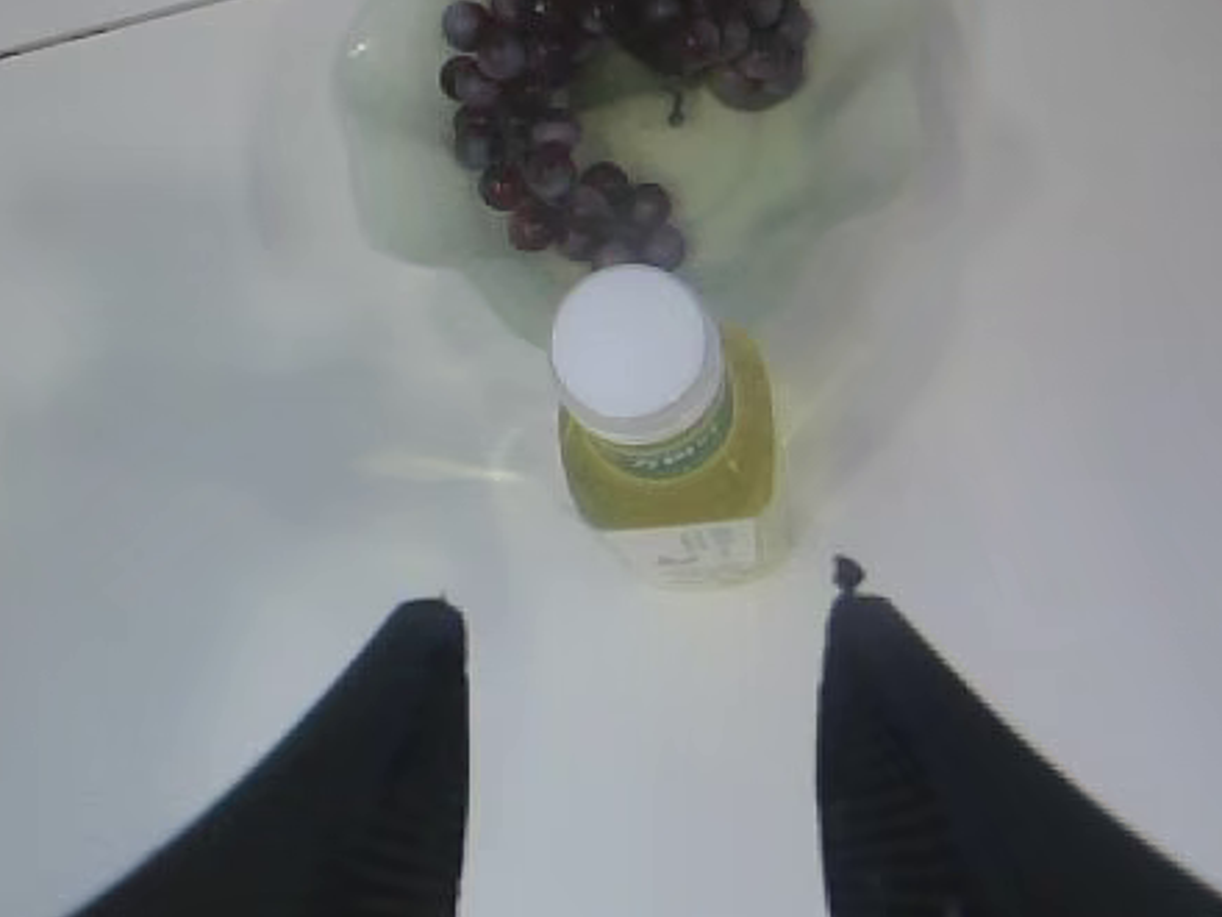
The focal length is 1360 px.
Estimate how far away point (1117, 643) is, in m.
0.471
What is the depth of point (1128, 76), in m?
0.535
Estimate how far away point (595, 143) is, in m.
0.554
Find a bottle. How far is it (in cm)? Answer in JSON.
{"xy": [665, 418], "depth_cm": 31.7}
